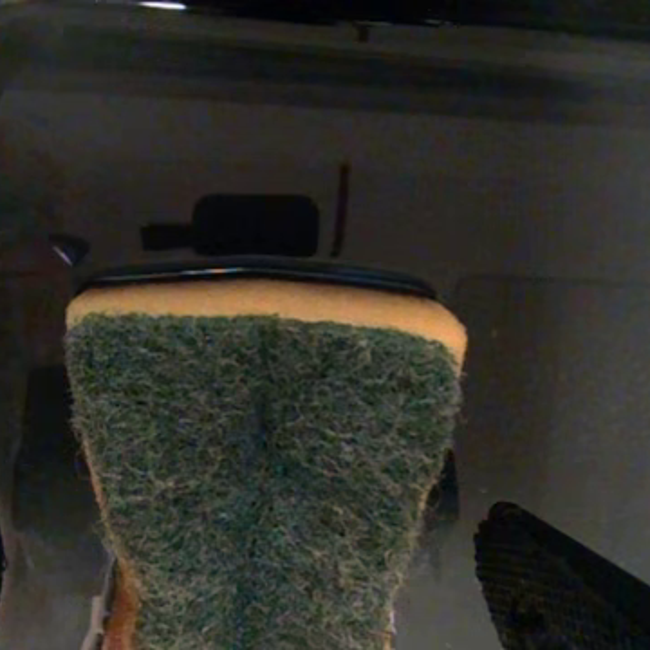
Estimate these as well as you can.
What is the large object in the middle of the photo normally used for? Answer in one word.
Cleaning
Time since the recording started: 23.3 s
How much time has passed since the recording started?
23.3 seconds have passed since the recording started.
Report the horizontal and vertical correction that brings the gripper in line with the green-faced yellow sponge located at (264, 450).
0.4 centimetres right; 2.0 centimetres up
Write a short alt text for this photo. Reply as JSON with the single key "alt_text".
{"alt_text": "A scouring sponge with a rough green face and an orange-yellow foam edge, seen close up against a dark grey surface."}
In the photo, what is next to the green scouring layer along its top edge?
A strip of orange-yellow foam runs along the top edge of the green scouring layer.
